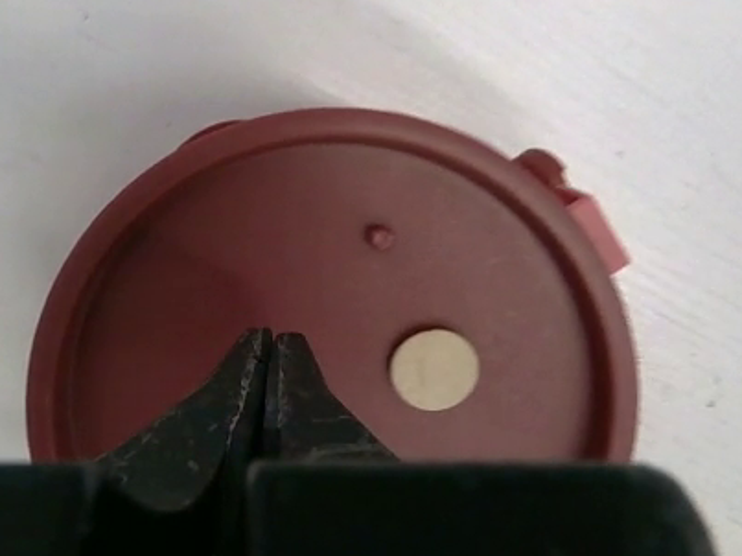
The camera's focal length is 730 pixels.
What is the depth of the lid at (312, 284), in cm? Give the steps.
Physical size ≈ 12.9 cm
Opposite edges: (54, 284), (612, 284)
Size in pixels = 612 - 54 = 558 px
Depth = focal length × physical size / size in pixels = 730 × 12.9 / 558 = 16.9 cm
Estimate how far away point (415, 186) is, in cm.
16.7
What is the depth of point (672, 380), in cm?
24.8
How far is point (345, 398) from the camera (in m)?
0.18
